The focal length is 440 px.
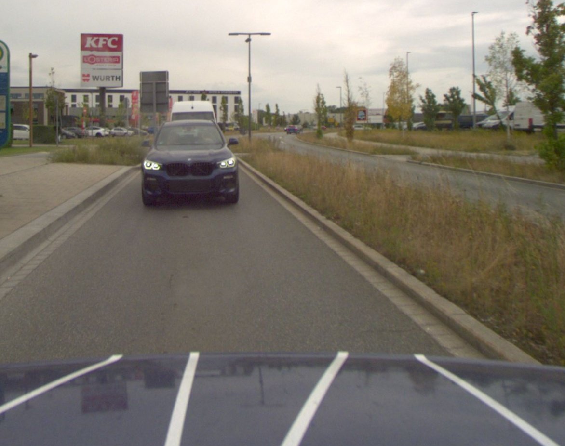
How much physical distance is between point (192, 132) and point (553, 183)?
962 centimetres

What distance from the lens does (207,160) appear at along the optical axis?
8.23 meters

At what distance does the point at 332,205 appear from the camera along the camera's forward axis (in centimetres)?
789

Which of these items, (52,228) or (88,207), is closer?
(52,228)

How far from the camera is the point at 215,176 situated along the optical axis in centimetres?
796

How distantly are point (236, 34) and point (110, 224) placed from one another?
814 inches

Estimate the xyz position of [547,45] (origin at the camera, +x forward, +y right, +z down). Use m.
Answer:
(13.77, 7.52, -5.26)

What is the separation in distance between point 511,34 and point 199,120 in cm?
1959

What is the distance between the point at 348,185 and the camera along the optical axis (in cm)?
922

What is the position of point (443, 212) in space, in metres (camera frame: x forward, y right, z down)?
(6.67, 2.10, -0.21)

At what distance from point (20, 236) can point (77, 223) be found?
1.66 metres

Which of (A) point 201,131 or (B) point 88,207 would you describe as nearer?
(B) point 88,207

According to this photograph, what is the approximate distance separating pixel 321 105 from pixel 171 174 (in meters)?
35.9

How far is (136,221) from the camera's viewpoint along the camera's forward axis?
752 cm

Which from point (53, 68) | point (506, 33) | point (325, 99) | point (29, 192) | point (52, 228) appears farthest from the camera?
point (325, 99)

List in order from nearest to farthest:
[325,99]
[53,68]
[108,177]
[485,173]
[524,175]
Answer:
[108,177], [524,175], [485,173], [53,68], [325,99]

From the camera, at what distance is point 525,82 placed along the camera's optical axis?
14352mm

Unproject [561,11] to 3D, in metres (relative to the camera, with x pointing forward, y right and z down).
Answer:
(13.56, 7.88, -6.19)

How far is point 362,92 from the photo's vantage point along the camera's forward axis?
170ft

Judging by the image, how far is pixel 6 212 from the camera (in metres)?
6.91

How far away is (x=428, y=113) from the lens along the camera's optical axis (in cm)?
5056

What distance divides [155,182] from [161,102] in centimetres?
2997

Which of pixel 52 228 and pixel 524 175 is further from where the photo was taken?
pixel 524 175
